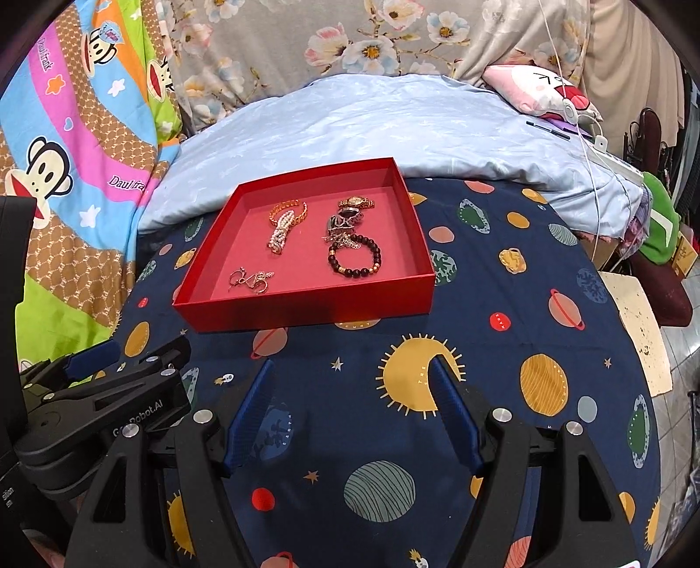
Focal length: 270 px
Give the 3D distance separating the surface at (x=188, y=423) and the surface at (x=283, y=242).
[A] 28 cm
[B] 15 cm
[A]
Find the distance between the surface at (x=188, y=423) and the camera.
[A] 7 cm
[B] 30 cm
[C] 14 cm
[D] 63 cm
[A]
Estimate depth: the surface at (x=283, y=242).
[A] 33 cm
[B] 19 cm
[A]
how far apart the surface at (x=433, y=345) and the surface at (x=513, y=155)
[A] 56 cm
[B] 28 cm
[C] 40 cm
[C]
Kindly provide the distance between the surface at (x=209, y=425) and the surface at (x=202, y=357).
[A] 4 cm
[B] 21 cm
[C] 10 cm
[B]
